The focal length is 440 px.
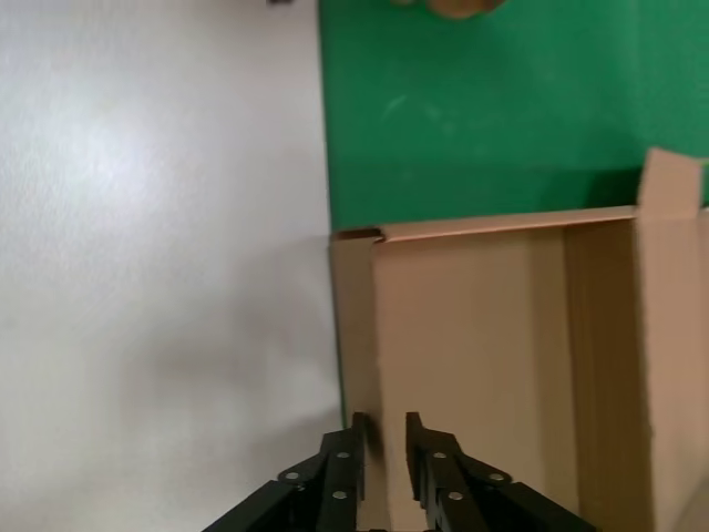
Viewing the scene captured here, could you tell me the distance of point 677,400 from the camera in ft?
0.860

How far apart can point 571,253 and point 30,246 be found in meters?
0.304

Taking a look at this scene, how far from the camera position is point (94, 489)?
195mm

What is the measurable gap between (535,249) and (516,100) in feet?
0.327

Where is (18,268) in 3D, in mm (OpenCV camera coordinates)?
(-142, 0, 180)

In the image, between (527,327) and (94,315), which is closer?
(94,315)

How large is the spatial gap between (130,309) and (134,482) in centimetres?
8.2

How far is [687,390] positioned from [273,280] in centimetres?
26.2

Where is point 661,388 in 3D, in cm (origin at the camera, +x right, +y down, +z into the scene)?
(18.1, 7.1, 25.5)

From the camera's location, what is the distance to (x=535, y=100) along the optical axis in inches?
11.51

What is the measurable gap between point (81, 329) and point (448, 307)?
189mm

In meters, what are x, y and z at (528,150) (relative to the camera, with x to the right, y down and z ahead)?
(0.116, -0.080, 0.291)

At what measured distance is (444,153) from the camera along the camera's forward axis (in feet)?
0.858

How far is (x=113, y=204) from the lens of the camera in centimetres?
19.4

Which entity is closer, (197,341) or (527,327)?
(197,341)

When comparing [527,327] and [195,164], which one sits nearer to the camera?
[195,164]

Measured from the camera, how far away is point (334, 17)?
0.229 meters

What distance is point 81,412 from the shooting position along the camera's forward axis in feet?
0.628

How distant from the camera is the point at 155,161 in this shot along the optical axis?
200 mm

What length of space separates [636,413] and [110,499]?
0.949 feet

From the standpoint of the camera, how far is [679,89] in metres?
0.363
